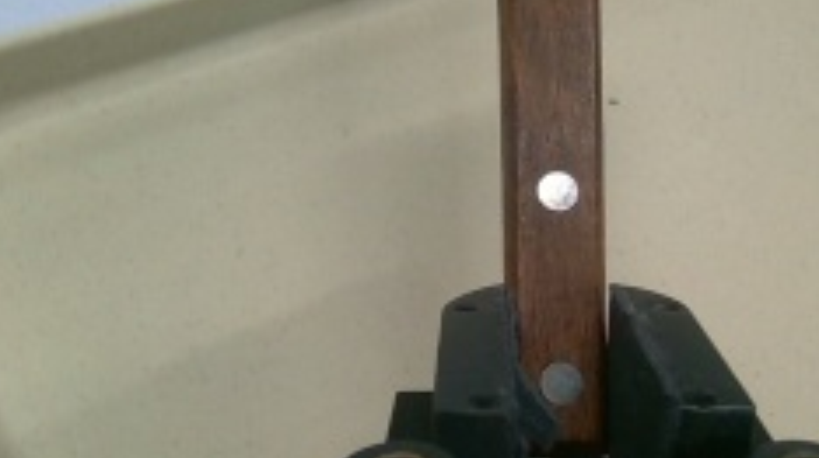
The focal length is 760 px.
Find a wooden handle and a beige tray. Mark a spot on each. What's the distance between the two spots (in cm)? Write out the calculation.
Wooden handle: pixel (568, 340), depth ≈ 9.7 cm
Beige tray: pixel (166, 222), depth ≈ 13.9 cm
Offset in the image plane ≈ 7.2 cm
Depth offset = 13.9 - 9.7 = 4.2 cm
Straight-line distance = sqrt(offset in the image plane^2 + depth offset^2) = sqrt(7.2^2 + 4.2^2) = 8.3 cm
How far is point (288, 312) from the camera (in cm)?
13.8
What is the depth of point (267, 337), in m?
0.136
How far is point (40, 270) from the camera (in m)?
0.130
